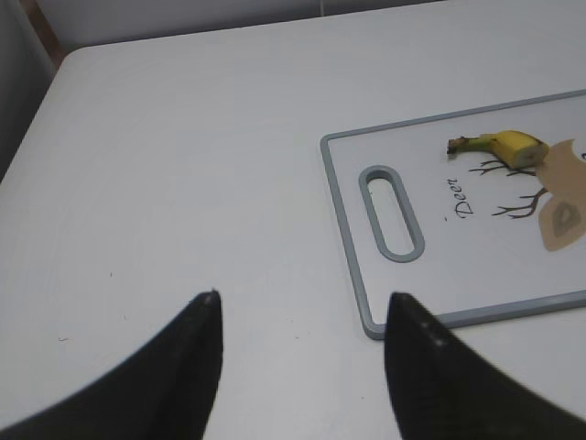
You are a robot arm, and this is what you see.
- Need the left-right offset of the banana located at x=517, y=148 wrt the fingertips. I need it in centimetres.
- right by 19.4 centimetres
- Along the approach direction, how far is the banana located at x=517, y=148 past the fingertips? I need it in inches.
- 11.6 inches
